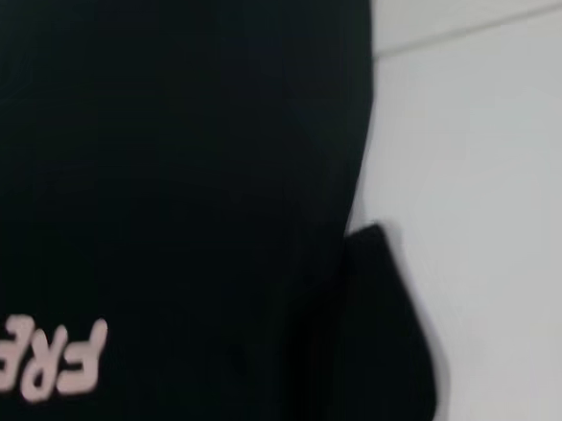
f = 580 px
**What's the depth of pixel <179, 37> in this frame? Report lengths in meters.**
Its depth is about 0.499 meters.

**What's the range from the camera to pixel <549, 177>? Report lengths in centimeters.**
It's 28.8 centimeters away.

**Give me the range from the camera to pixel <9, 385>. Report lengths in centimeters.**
The depth is 41.3 centimeters.

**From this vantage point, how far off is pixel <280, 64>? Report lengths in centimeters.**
It's roughly 42.3 centimeters from the lens.

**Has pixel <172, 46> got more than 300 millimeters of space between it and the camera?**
Yes.

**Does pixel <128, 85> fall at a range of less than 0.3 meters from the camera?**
No.

